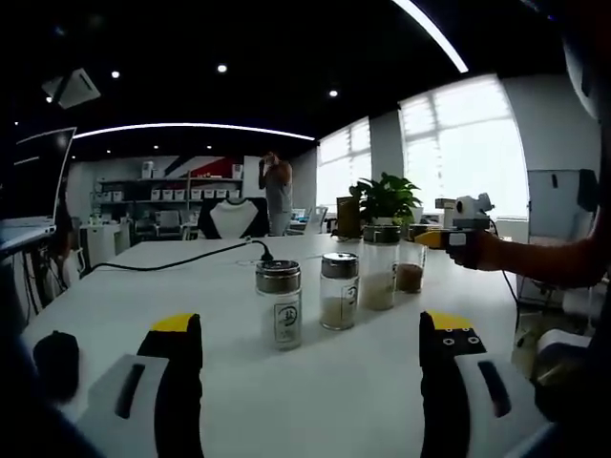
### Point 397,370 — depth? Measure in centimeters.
14 cm

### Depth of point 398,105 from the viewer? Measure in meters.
2.46 m

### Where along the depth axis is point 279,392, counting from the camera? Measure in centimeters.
12 cm

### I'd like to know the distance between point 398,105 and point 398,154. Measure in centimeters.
82 cm

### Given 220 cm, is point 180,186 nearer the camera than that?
no

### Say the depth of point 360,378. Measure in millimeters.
134 mm

